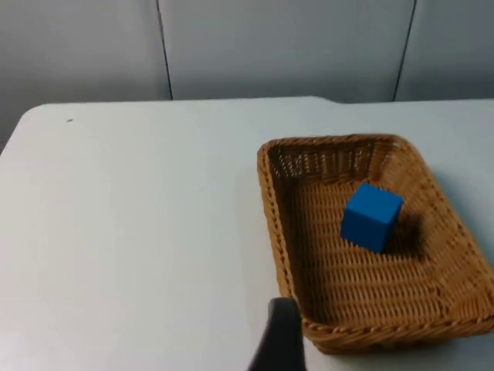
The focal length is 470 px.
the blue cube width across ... 5 cm.
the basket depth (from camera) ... 50 cm.
